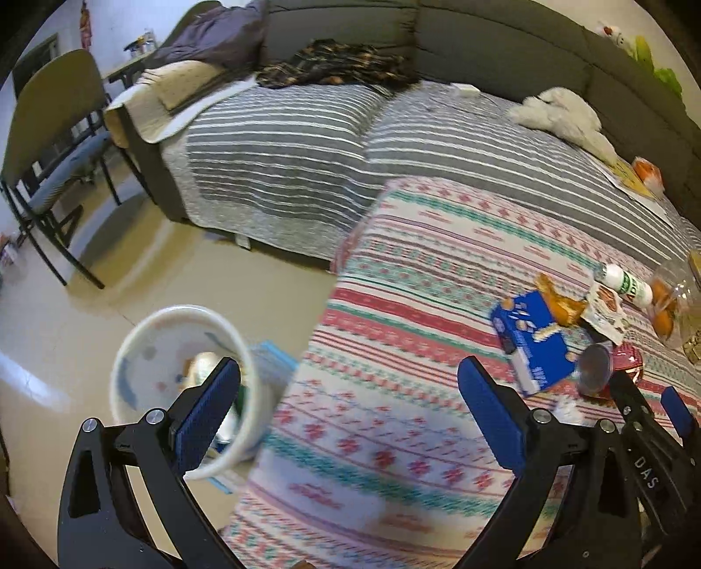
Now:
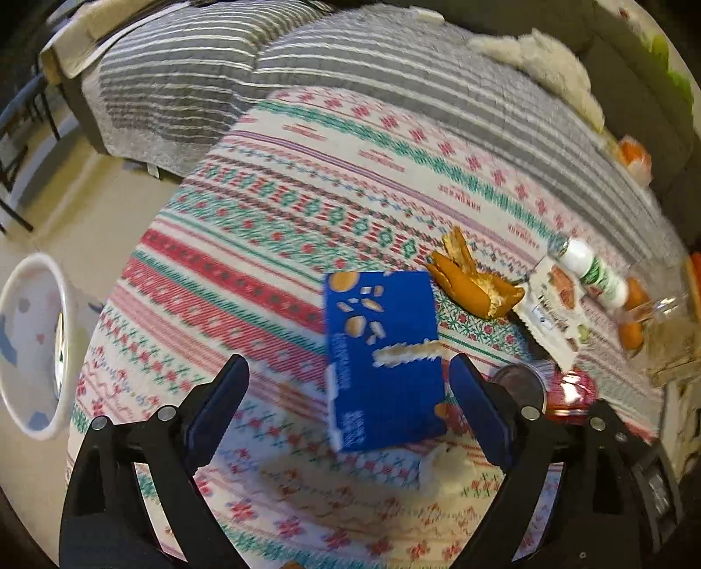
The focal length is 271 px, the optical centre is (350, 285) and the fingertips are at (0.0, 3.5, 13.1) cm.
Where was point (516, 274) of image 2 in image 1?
[578, 296]
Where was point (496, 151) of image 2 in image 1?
[549, 212]
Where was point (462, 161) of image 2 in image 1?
[533, 227]
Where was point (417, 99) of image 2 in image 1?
[494, 182]
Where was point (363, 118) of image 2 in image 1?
[468, 204]
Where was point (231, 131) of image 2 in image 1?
[375, 214]
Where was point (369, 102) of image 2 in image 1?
[466, 190]
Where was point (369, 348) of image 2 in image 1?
[531, 334]
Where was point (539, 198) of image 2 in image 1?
[582, 241]
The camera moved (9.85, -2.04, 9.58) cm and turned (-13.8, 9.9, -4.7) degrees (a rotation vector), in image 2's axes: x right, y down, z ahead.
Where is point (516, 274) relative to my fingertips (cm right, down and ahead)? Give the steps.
Match in image 1: (578, 296)
Lens distortion: too large to triangulate
Depth ≈ 19.0 cm
Right of the camera ≈ 13.4 cm
Down from the camera ≈ -0.9 cm
Offset = (right, down, depth) − fingertips = (13.4, -0.9, 19.0) − (0.0, 3.5, 13.1) = (13.4, -4.4, 5.9) cm
Between the fingers? no
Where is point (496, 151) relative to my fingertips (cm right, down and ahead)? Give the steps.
Match in image 1: (549, 212)
Lens distortion: too large to triangulate
Depth ≈ 23.4 cm
Right of the camera ≈ 15.6 cm
Down from the camera ≈ -14.5 cm
Offset = (right, down, depth) − fingertips = (15.6, -14.5, 23.4) − (0.0, 3.5, 13.1) = (15.6, -18.0, 10.3) cm
Between the fingers? no
